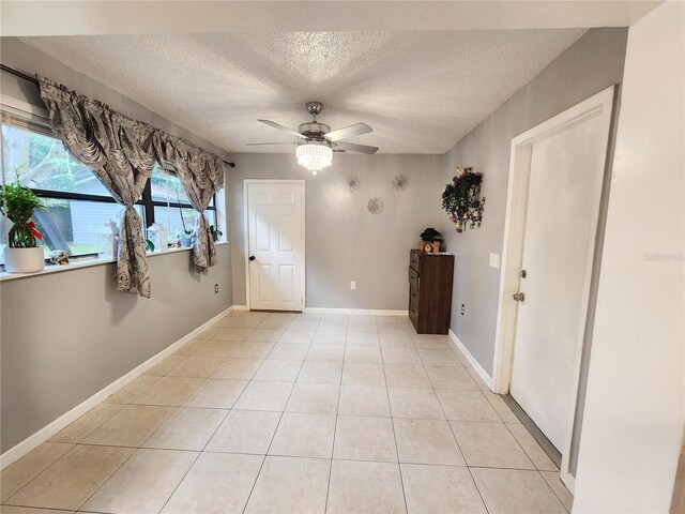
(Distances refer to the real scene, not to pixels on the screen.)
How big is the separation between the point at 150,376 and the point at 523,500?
112 inches

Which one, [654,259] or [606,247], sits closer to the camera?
[654,259]

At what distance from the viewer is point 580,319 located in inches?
57.3

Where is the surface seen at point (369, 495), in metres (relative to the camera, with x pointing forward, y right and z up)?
(1.44, 0.14, -1.22)

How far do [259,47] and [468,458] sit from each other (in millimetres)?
2702

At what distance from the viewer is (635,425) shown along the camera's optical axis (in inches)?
30.9

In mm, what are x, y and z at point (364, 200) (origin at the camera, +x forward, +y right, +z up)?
(4125, 321, 822)

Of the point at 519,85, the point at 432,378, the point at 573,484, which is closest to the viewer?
the point at 573,484

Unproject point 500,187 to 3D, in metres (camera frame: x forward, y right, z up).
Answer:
(2.35, 1.32, 0.58)

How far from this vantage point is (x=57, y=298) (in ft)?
5.87

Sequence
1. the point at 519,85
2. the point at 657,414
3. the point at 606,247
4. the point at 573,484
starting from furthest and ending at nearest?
1. the point at 519,85
2. the point at 573,484
3. the point at 606,247
4. the point at 657,414

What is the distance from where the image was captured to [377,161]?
4031mm

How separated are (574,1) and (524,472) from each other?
7.04 feet

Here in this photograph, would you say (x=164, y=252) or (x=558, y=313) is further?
(x=164, y=252)

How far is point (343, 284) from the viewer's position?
14.1ft

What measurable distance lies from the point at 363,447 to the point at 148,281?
2096mm

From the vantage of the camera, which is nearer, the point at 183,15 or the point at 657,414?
the point at 657,414

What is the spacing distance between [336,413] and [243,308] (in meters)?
2.81

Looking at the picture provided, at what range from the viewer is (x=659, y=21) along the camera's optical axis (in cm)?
76

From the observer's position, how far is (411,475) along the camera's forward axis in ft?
5.11

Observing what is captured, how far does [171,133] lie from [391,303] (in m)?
3.49

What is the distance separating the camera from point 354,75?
190cm

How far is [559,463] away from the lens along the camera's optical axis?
166 centimetres
